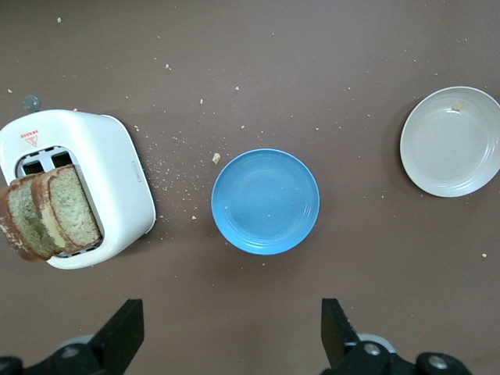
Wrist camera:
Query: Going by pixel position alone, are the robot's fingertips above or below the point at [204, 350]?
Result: above
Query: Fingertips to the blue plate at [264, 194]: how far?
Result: about 41.0 cm
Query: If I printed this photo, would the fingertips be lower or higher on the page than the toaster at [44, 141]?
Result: lower
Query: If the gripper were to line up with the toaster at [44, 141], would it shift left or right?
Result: left
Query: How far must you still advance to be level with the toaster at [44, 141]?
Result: about 24.3 cm
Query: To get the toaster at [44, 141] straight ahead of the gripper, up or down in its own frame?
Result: up
